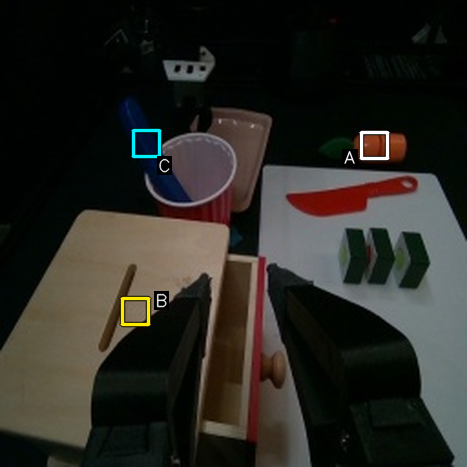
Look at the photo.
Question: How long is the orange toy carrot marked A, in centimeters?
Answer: 13 centimeters

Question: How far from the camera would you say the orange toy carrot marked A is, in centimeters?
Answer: 43 centimeters

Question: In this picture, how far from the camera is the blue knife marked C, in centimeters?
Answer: 28 centimeters

